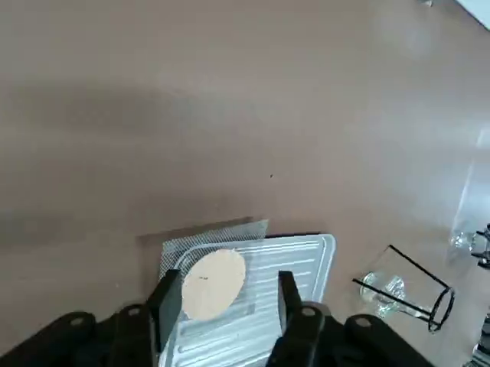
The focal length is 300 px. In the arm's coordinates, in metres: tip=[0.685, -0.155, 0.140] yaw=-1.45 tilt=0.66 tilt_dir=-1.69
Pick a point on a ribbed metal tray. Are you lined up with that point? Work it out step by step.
Ribbed metal tray: pixel (239, 338)
Going straight down, the gripper lands at: (143, 210)
Gap right in the image: about 0.105 m
Gap up in the image: about -0.201 m
Image right, in the arm's axes = (cos(yaw), sin(yaw)) = (cos(-1.45), sin(-1.45)) = (0.121, -0.993)
Image up, in the arm's axes = (-sin(yaw), cos(yaw)) = (0.993, 0.121)
Move = gap right * image right + gap up * image up = 0.105 * (0.121, -0.993) + (-0.201) * (0.993, 0.121) = (-0.187, -0.129) m
Target = tip + move = (0.685, -0.155) + (-0.187, -0.129) = (0.498, -0.284) m
Length of the move = sqrt((-0.187)^2 + (-0.129)^2) = 0.227 m
Lined up (within 0.02 m)? 0.227 >= 0.02, so no
